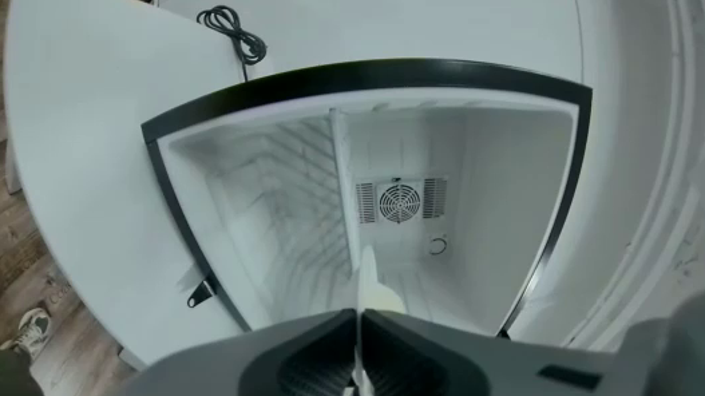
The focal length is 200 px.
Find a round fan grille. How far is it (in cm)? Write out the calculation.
Pixel: (401, 201)
Endpoints: (384, 217), (413, 189)
Span in the image = sqrt((413 - 384)**2 + (217 - 189)**2) = 40 px
Physical span ~ 7.9 cm
Distance from the camera = focal length * physical span / span in the image = 200 * 7.9 / 40 = 39.5 cm
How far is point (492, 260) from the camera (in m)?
0.294
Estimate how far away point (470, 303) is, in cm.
34.8
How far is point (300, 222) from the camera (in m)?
0.416
